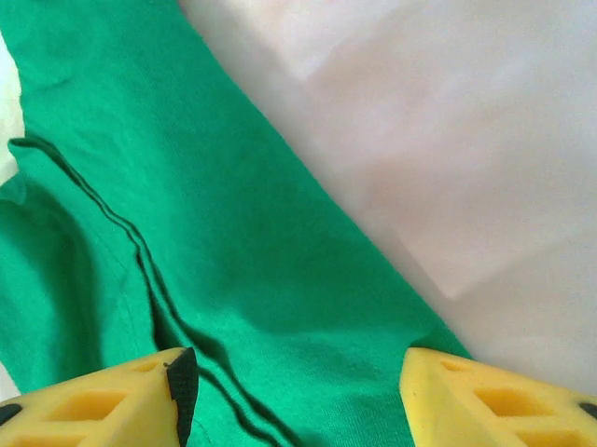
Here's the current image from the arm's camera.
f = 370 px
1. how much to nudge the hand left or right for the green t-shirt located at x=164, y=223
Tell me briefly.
Roughly 0.050 m to the left.
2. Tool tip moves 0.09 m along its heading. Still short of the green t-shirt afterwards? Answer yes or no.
no
